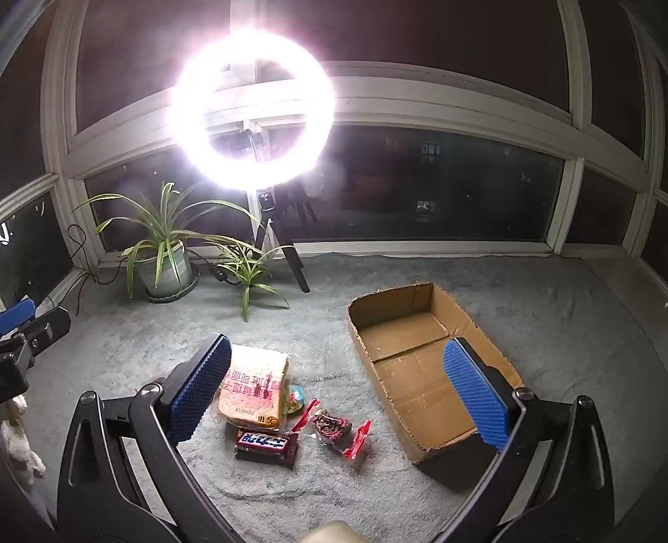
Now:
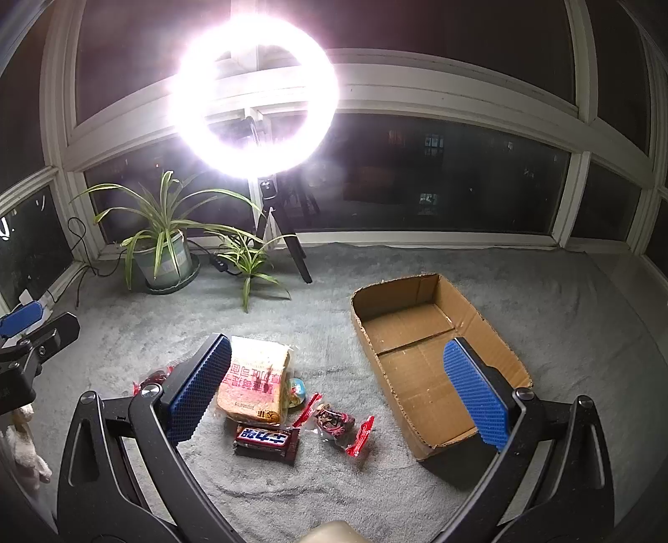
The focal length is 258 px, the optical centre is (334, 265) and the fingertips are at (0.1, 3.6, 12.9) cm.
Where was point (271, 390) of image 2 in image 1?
[271, 396]
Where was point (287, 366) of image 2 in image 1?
[285, 373]
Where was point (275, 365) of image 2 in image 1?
[275, 372]
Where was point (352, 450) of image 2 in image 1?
[349, 453]
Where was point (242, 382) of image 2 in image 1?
[242, 388]
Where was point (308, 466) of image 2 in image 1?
[307, 469]
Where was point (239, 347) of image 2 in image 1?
[239, 355]
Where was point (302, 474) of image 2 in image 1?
[301, 477]
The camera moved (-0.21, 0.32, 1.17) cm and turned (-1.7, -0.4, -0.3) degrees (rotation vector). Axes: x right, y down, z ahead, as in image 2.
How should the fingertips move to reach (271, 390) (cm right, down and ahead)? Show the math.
Same point in image 1: (271, 396)
Lens distortion: too large to triangulate
Depth ≈ 28.5 cm
Right of the camera ≈ -7.8 cm
Down from the camera ≈ 15.4 cm
Offset = (right, down, depth) − fingertips = (-7.8, 15.4, 28.5) − (0.1, 3.6, 12.9) = (-7.9, 11.8, 15.6) cm
Between the fingers? no
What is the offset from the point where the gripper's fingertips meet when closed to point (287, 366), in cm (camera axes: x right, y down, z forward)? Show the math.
Same point in image 1: (285, 373)
Lens distortion: small
Corrected for the turn = (285, 373) rotated by (1.7, 0.4, 0.3) degrees = (287, 364)
Shift in y = 364 − 366 = -2 px, too small to triangulate
Depth ≈ 33.1 cm
Right of the camera ≈ -6.6 cm
Down from the camera ≈ 13.8 cm
Offset = (right, down, depth) − fingertips = (-6.6, 13.8, 33.1) − (0.1, 3.6, 12.9) = (-6.7, 10.2, 20.2) cm
Between the fingers? no
